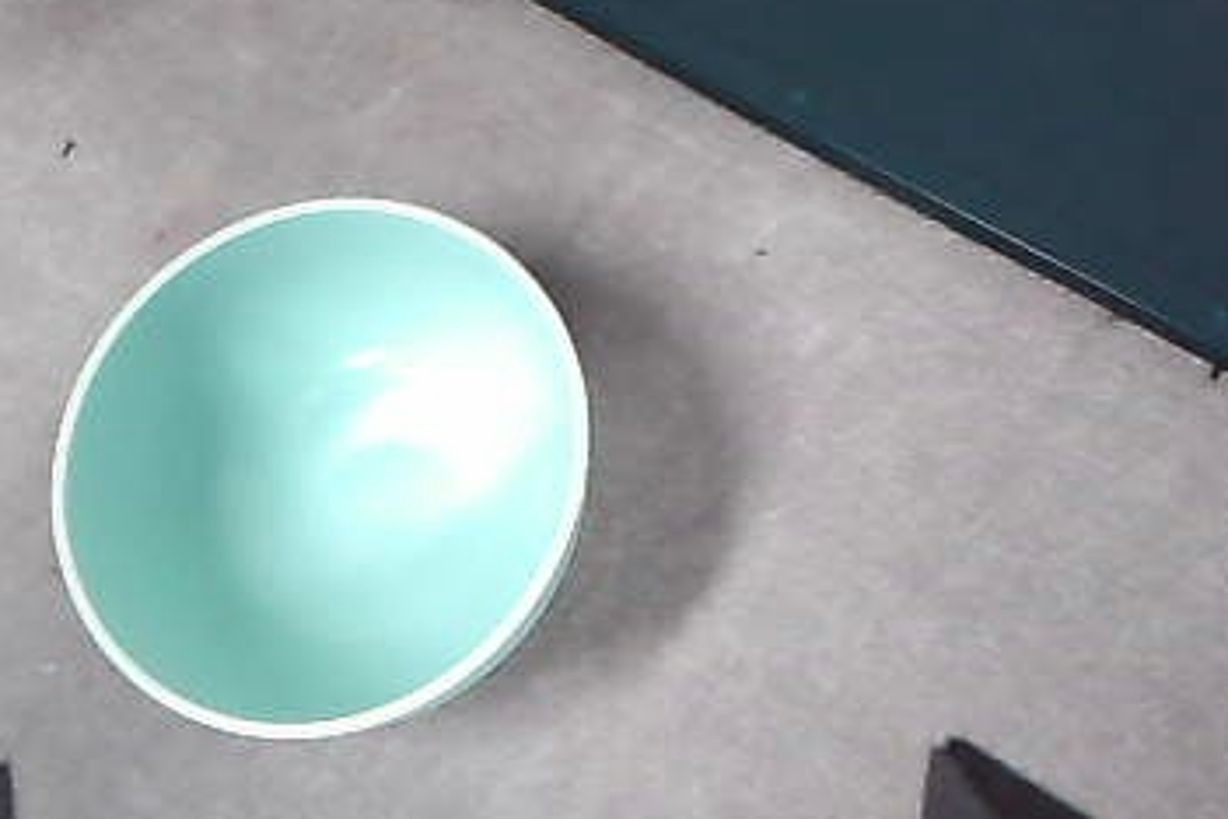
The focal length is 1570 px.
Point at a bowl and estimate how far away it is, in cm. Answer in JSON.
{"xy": [320, 467], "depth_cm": 38.9}
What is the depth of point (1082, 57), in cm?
37.2
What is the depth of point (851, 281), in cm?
37.3
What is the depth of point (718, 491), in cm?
36.5
